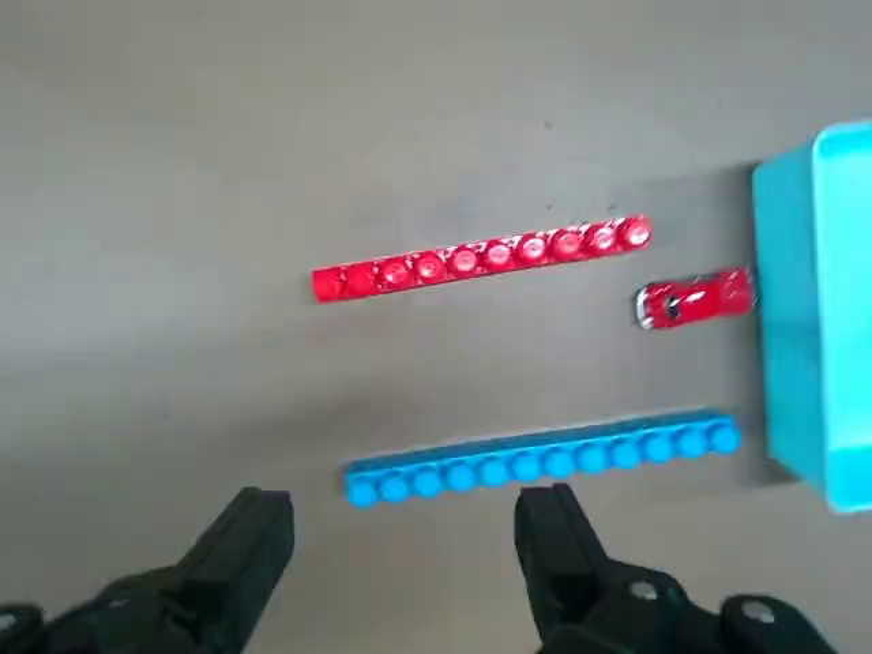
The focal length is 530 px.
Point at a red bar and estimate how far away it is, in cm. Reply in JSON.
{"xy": [586, 241], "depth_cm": 45.8}
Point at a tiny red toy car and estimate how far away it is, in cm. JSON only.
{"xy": [668, 305], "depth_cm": 49.5}
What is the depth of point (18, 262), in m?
0.508
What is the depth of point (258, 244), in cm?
50.7
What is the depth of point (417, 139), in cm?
49.4
